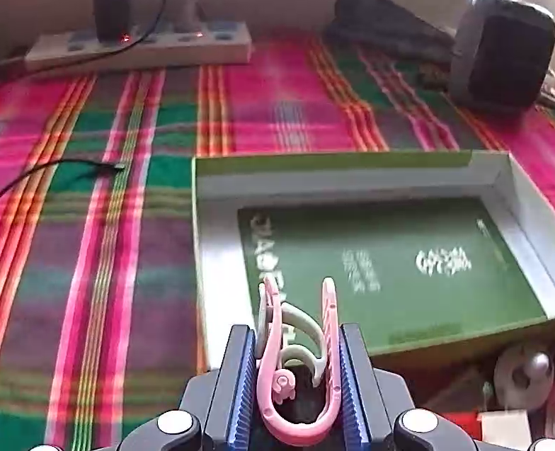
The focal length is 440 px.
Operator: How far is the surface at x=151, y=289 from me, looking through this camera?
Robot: about 23.9 cm
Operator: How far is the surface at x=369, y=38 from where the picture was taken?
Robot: about 53.6 cm
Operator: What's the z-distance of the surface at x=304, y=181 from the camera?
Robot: about 29.6 cm
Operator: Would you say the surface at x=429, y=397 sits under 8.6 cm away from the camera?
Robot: no
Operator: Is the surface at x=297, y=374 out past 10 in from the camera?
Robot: no
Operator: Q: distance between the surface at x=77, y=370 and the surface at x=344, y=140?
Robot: about 27.2 cm
